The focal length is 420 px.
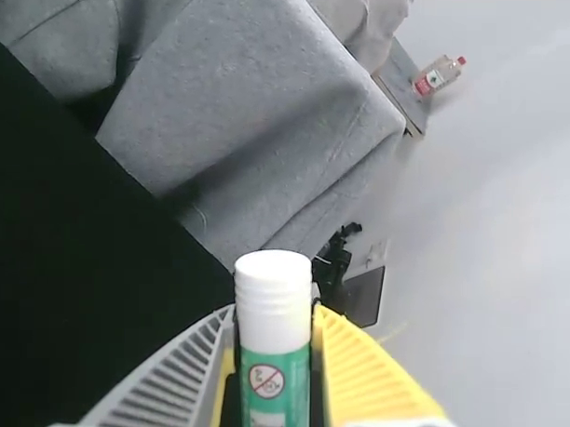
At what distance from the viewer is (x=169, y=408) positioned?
8.3 cm

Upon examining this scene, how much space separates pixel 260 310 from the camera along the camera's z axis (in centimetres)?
11.3

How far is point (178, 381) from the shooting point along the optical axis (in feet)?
0.298

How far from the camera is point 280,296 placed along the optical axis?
0.112 meters

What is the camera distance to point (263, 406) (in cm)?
11.9

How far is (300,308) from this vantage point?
0.116 m

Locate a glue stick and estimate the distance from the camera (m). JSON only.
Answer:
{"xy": [271, 294], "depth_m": 0.112}

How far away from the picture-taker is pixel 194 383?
0.299 ft

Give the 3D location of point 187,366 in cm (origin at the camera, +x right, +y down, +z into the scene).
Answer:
(-2.2, 3.5, 9.7)

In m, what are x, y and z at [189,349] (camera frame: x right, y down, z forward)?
(-0.023, 0.033, 0.103)

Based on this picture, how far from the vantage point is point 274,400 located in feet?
0.387
